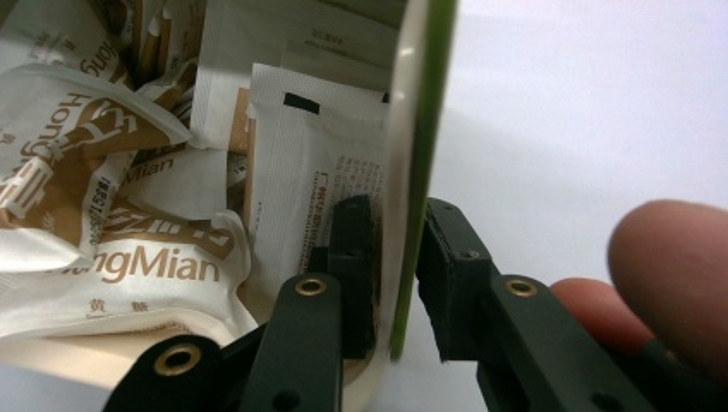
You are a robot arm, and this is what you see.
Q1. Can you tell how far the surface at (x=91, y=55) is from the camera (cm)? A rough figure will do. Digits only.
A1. 10

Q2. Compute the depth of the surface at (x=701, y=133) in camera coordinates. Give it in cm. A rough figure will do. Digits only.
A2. 18

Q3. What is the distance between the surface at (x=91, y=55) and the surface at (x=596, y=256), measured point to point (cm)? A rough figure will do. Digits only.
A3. 19

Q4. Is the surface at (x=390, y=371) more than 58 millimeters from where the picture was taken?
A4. Yes

